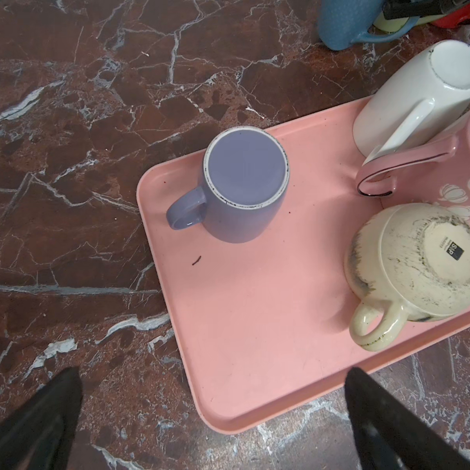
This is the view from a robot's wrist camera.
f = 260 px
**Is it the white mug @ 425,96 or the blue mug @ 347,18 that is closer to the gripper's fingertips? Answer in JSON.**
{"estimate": "white mug"}

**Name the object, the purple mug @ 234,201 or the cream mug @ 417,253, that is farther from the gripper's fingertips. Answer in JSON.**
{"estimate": "cream mug"}

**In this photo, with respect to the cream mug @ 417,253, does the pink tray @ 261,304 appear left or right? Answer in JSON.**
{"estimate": "left"}

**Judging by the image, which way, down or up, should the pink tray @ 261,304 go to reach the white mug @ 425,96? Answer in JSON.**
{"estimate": "up"}

